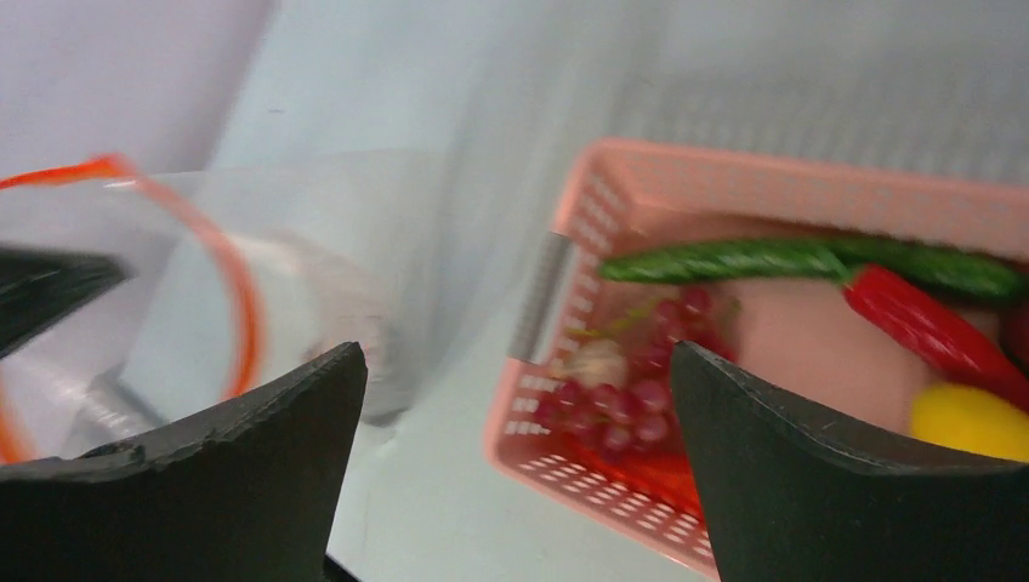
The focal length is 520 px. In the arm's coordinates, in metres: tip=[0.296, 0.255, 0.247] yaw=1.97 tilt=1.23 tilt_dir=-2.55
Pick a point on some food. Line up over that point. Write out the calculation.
Food: at (643, 388)
Spot straight below the gripper: (680, 409)
Gap right in the picture ≈ -0.009 m
Gap up in the picture ≈ 0.009 m
Picture right, in the arm's axes = (cos(yaw), sin(yaw)) = (cos(1.97), sin(1.97)) = (-0.389, 0.921)
Picture up, in the arm's axes = (-sin(yaw), cos(yaw)) = (-0.921, -0.389)
Move = gap right · picture right + gap up · picture up = -0.009 · (-0.389, 0.921) + 0.009 · (-0.921, -0.389) = (-0.005, -0.012) m
New position = tip + move = (0.296, 0.255) + (-0.005, -0.012) = (0.291, 0.243) m
Length of the move = √((-0.005)² + (-0.012)²) = 0.013 m
Lined up before moving (within 0.02 m)? 0.013 < 0.02, so yes
